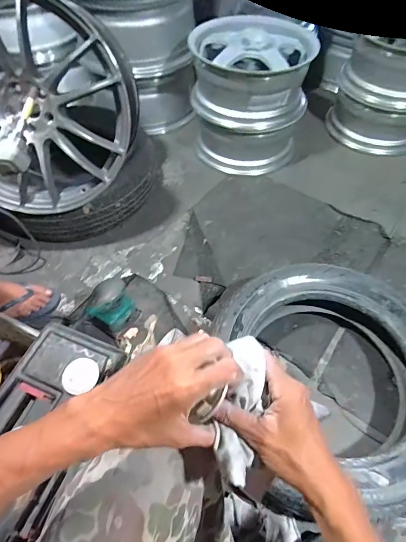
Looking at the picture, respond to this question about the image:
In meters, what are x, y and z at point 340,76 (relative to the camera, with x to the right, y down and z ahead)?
(0.565, -0.802, 1.415)

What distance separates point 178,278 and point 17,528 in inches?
26.54

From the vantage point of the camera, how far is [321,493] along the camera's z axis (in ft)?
0.987

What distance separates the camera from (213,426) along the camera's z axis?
0.345 meters

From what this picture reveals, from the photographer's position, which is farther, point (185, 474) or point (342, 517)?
point (185, 474)

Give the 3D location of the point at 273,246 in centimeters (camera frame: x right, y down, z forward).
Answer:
(22.9, -8.0, 111.1)

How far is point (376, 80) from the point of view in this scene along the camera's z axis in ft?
4.409

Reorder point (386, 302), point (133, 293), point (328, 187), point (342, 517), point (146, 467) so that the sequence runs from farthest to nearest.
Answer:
point (328, 187)
point (133, 293)
point (386, 302)
point (146, 467)
point (342, 517)

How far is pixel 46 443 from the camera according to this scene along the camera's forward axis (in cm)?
29.0

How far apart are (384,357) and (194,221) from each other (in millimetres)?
686

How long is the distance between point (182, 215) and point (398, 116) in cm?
96.6

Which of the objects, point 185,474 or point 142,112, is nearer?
point 185,474

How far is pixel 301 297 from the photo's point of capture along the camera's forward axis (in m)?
0.854

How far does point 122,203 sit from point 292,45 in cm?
79.7

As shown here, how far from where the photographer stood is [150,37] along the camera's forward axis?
1332mm

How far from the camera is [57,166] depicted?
1445 mm

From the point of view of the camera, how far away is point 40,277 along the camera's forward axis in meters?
1.086

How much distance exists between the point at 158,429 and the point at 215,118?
3.867 feet

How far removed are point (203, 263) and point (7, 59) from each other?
0.719 m

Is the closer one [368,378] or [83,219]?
[368,378]

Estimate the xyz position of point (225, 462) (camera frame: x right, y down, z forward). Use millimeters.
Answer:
(22, 183, 328)

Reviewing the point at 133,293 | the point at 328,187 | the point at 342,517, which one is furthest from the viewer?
the point at 328,187

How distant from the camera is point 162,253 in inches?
43.63
